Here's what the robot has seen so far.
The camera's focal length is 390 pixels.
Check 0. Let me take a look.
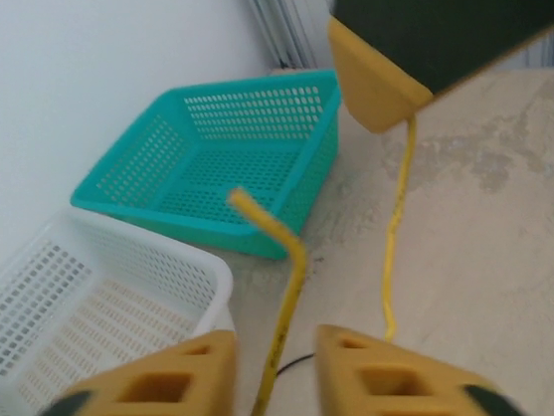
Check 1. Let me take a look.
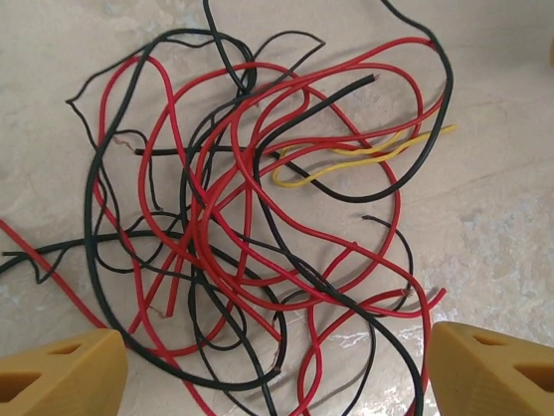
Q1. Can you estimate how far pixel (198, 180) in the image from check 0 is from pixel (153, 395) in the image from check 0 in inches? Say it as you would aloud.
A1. Twenty-two inches

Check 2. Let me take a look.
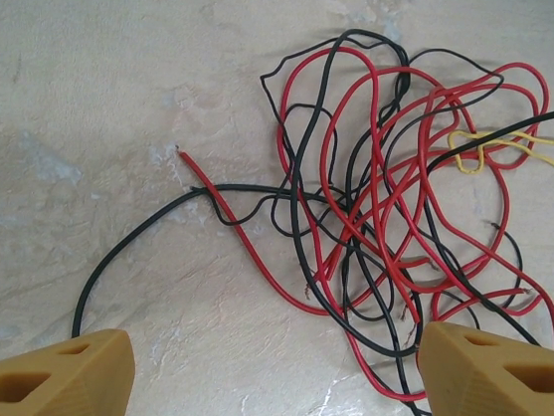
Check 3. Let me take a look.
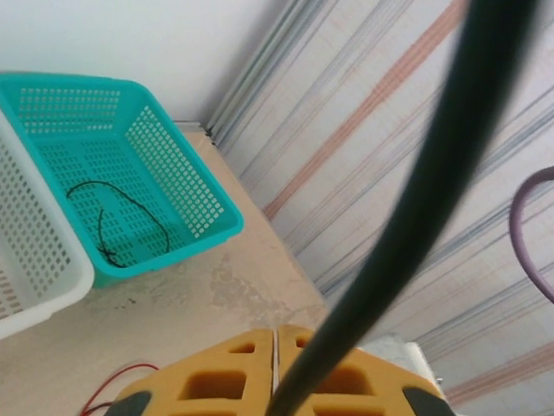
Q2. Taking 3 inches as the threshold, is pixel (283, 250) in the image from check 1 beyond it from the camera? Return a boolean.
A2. True

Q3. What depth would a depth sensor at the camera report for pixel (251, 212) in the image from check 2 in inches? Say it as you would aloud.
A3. Eight inches

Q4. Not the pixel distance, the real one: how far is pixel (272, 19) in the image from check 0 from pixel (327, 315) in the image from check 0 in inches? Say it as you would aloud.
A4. Twenty-five inches

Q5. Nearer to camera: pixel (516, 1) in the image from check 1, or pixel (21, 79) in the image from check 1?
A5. Pixel (21, 79) in the image from check 1

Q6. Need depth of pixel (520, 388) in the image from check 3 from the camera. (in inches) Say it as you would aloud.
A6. Twenty-seven inches

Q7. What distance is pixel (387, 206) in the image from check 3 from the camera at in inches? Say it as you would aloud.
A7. Thirty inches

